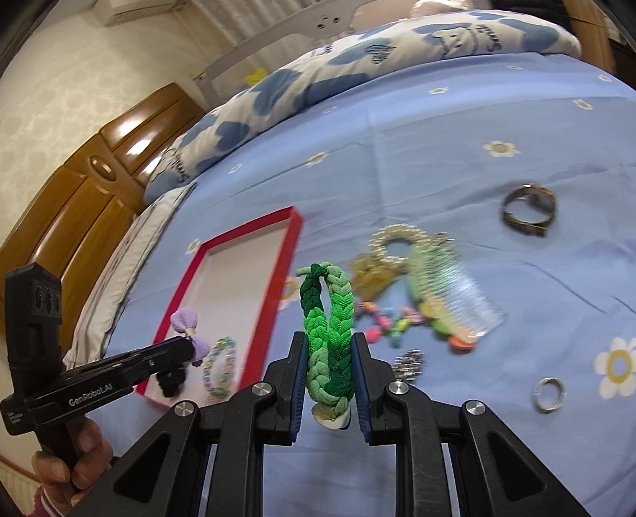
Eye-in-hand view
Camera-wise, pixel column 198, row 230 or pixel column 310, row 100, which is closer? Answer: Pixel column 198, row 230.
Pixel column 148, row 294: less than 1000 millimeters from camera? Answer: Yes.
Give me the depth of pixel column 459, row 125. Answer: 333 millimeters.
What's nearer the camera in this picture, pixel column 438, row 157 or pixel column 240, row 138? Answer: Pixel column 438, row 157.
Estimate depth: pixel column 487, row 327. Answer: 154 millimeters.
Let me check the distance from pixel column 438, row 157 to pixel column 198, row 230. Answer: 514 millimeters.
